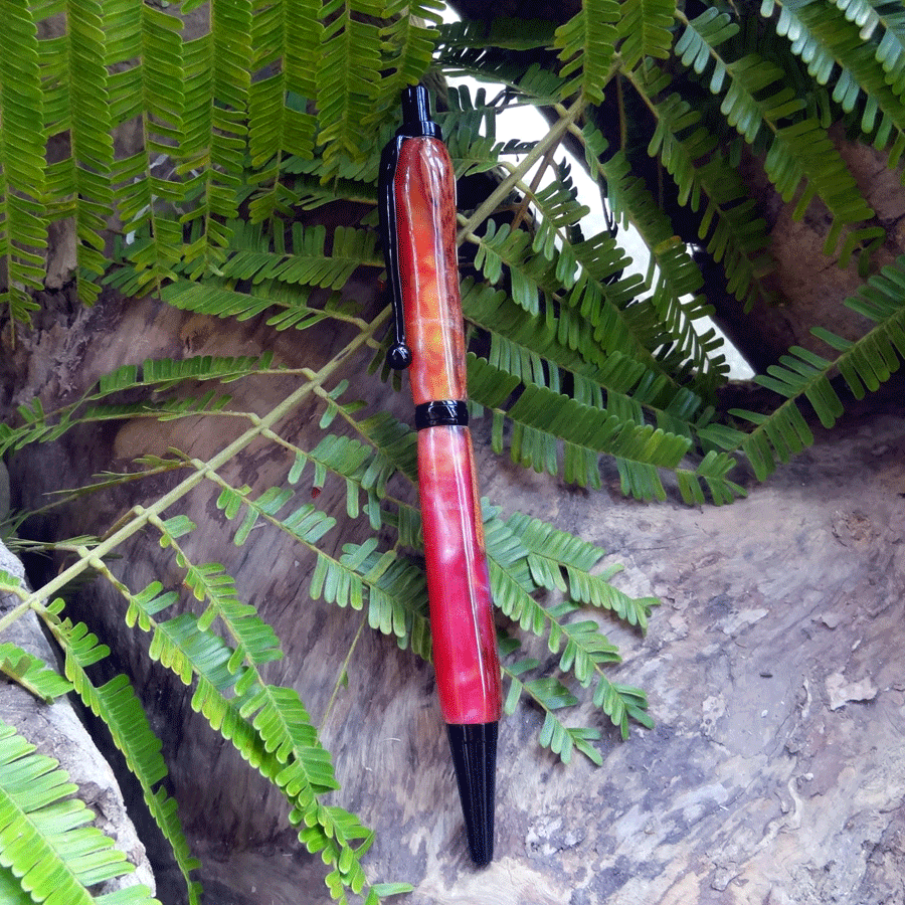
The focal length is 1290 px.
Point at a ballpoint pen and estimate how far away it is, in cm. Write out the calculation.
Position in the image: (445, 447)
Edge pixels: (409, 92), (482, 864)
Size in the image = sqrt((482 - 409)^2 + (864 - 92)^2) = 775 px
Physical size: about 14.0 cm
Distance from the camera = focal length * physical size / size in the image = 1290 * 14.0 / 775 = 23.3 cm
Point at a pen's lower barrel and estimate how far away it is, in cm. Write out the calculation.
Position in the image: (459, 578)
Edge pixels: (442, 425), (473, 723)
Size in the image = sqrt((473 - 442)^2 + (723 - 425)^2) = 300 px
Physical size: about 5.3 cm
Distance from the camera = focal length * physical size / size in the image = 1290 * 5.3 / 300 = 22.8 cm
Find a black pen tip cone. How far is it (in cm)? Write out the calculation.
Position in the image: (476, 783)
Edge pixels: (472, 724), (483, 866)
Size in the image = sqrt((483 - 472)^2 + (866 - 724)^2) = 142 px
Physical size: about 2.5 cm
Distance from the camera = focal length * physical size / size in the image = 1290 * 2.5 / 142 = 22.7 cm
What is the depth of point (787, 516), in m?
0.259
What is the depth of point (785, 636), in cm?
24.3
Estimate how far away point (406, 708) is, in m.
0.241
